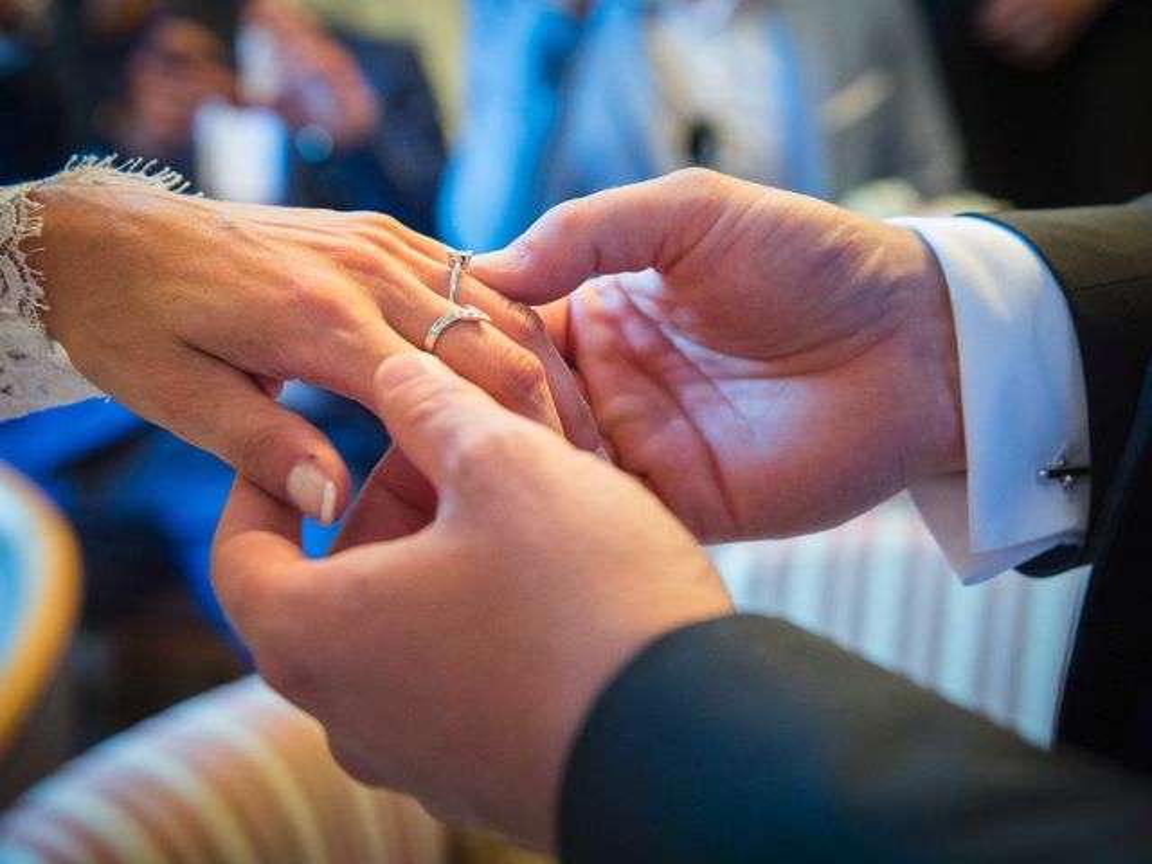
Question: Pixel column 159, row 319 — depth?
1) 106 millimeters
2) 408 millimeters
3) 208 millimeters
4) 802 millimeters
Answer: 2

Question: Depth to the french cuff near column 1007, row 405, please.
1) 205 millimeters
2) 436 millimeters
3) 96 millimeters
4) 931 millimeters
Answer: 2

Question: Depth estimate for pixel column 378, row 665, please.
1) 211 millimeters
2) 322 millimeters
Answer: 2

Question: Estimate the distance from the camera to pixel column 1057, row 528.
1) 2041 millimeters
2) 204 millimeters
3) 440 millimeters
4) 948 millimeters
Answer: 3

Question: Please give distance of the french cuff near column 1007, row 405 from pixel column 378, row 665.
1) 195 millimeters
2) 99 millimeters
3) 384 millimeters
4) 50 millimeters
Answer: 1

Question: How far is pixel column 1028, row 513 from where the picture was taken?
1) 1650 millimeters
2) 439 millimeters
3) 851 millimeters
Answer: 2

